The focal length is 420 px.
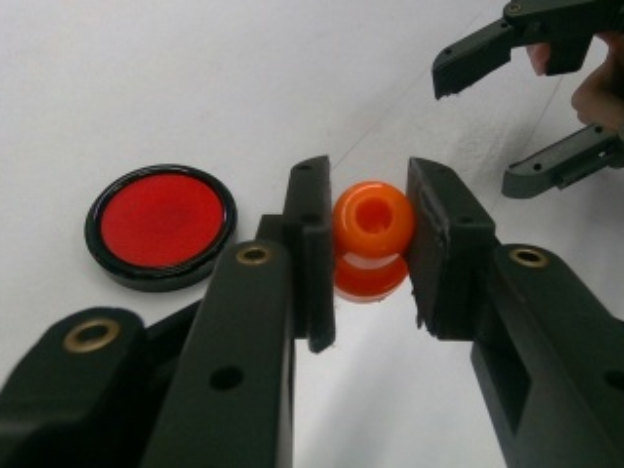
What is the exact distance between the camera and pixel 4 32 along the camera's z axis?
0.293 m

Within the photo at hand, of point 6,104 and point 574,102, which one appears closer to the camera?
point 574,102

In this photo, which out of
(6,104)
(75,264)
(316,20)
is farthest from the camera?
(316,20)

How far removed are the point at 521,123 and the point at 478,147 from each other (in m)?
0.049

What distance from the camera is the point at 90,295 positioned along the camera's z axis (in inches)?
7.63

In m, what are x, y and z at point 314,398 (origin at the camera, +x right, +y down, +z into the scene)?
(0.002, 0.069, 0.176)

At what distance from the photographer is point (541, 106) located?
1.016ft

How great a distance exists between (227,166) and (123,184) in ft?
0.183

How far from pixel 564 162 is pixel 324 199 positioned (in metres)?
0.118

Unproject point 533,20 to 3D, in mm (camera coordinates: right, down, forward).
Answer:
(100, -96, 184)

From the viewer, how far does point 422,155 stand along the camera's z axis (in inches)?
10.51

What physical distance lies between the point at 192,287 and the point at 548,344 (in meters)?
0.169

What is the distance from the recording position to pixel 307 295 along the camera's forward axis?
88 millimetres

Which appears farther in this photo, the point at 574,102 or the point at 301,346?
the point at 574,102

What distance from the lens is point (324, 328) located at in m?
0.090

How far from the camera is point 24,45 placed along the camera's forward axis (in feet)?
0.942

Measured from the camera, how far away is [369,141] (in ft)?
0.883
